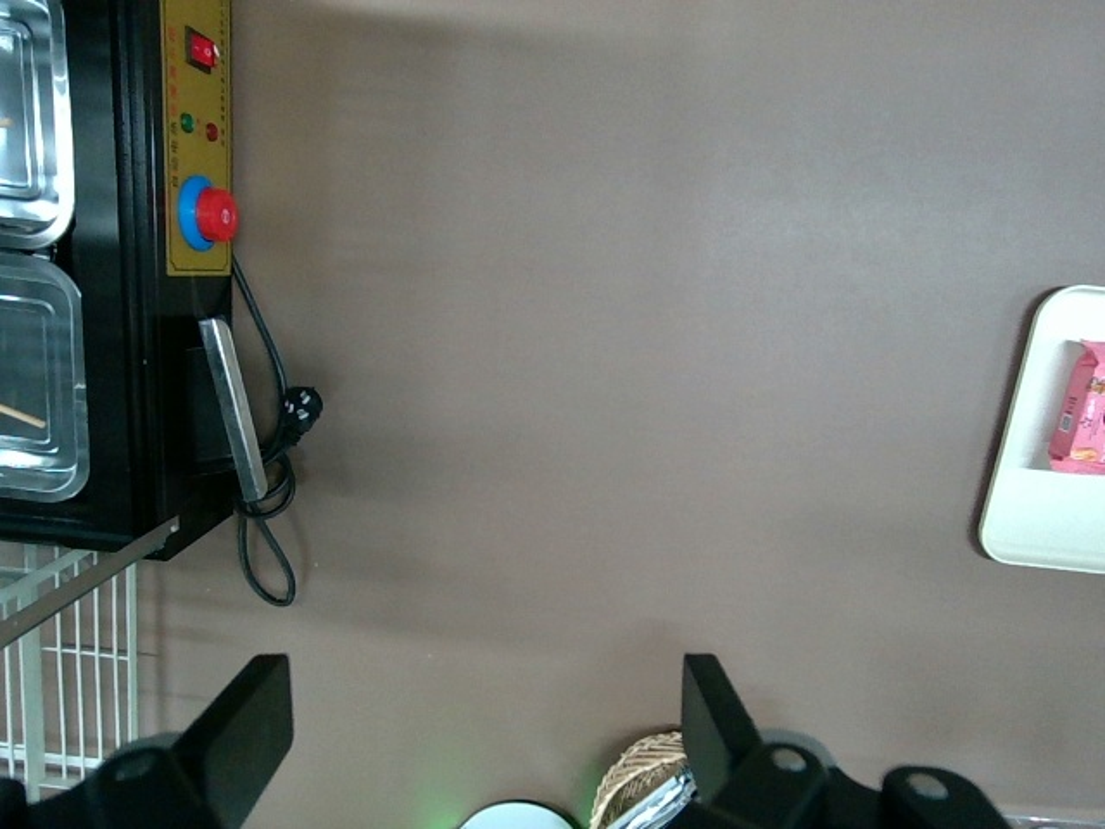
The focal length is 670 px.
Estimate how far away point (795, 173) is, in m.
0.567
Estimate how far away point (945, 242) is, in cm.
57.1
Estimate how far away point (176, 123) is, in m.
0.493
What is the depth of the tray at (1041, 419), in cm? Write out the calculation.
Actual size ≈ 24.4 cm
Edge pixels: (1041, 304), (1041, 567)
Size in pixels = 567 − 304 = 263 px
Depth = focal length × actual size ÷ size in pixels = 670 × 24.4 ÷ 263 = 62.2 cm
